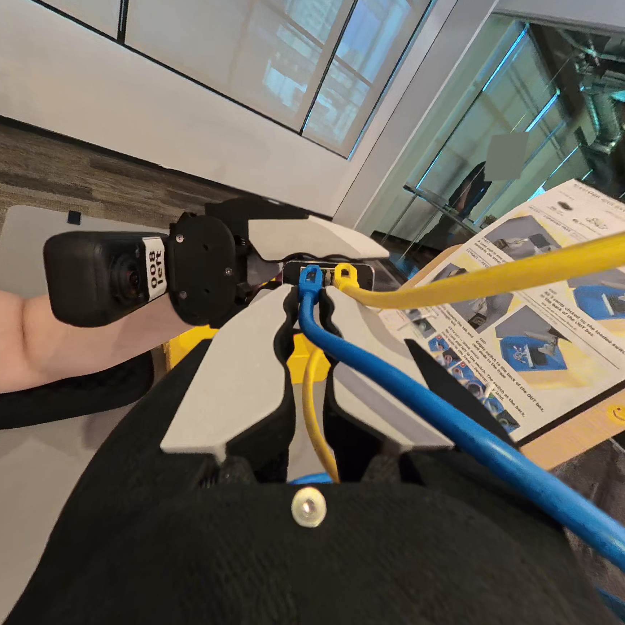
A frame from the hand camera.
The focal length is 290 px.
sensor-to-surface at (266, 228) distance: 0.19 m
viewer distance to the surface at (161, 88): 2.16 m
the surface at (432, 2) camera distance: 2.59 m
